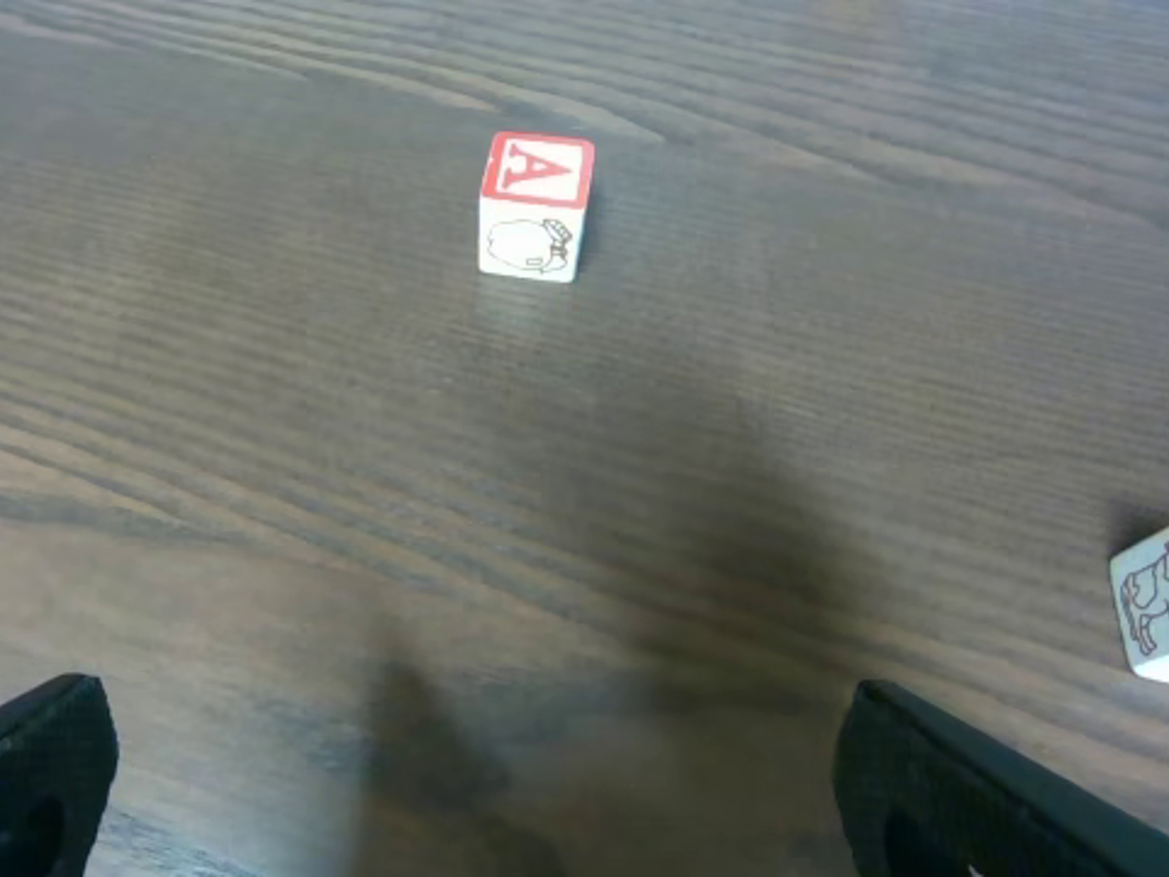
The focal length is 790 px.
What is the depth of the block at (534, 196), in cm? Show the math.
Actual size ≈ 4.1 cm
Edge pixels: (523, 275), (543, 136)
Size in the image = sqrt((543 - 523)^2 + (275 - 136)^2) = 140 px
Distance from the camera = focal length * actual size / size in the image = 790 * 4.1 / 140 = 23.1 cm
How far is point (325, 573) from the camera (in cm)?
19.8
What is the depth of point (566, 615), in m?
0.192
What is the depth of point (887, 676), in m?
0.184
